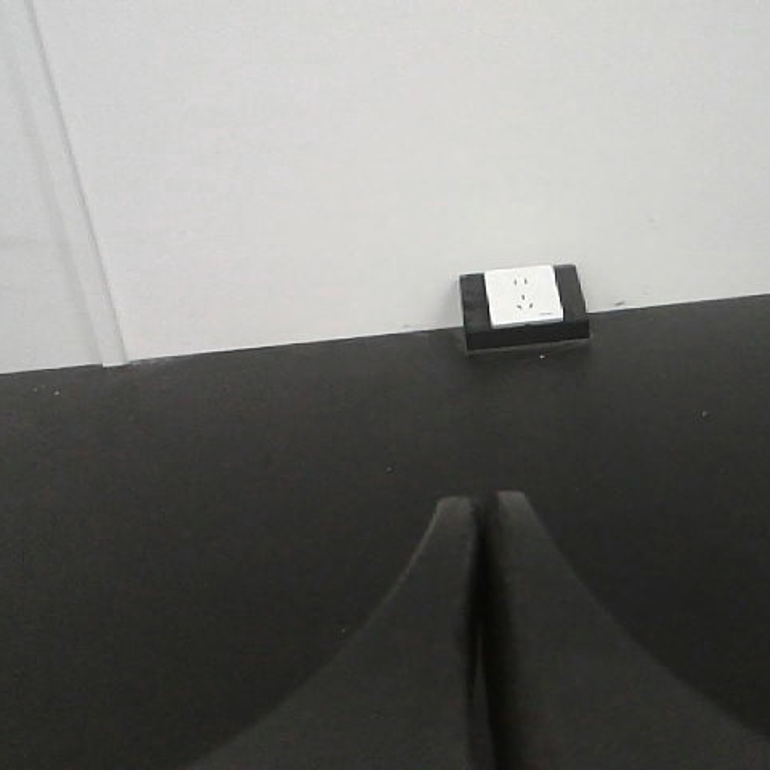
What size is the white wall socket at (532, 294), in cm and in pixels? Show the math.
Real size ≈ 8.4 cm
Edges: (488, 299), (558, 292)
Apparent size = √((558 - 488)² + (299 - 292)²) = 70 px
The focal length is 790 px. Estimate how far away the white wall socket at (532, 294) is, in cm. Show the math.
Depth = focal length × real size / apparent size = 790 × 8.4 / 70 = 94.8 cm
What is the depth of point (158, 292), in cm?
96.1
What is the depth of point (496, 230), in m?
0.964
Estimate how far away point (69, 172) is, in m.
0.896
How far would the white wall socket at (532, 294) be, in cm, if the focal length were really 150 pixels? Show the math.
Depth = focal length × real size / apparent size = 150 × 8.4 / 70 = 18.0 cm
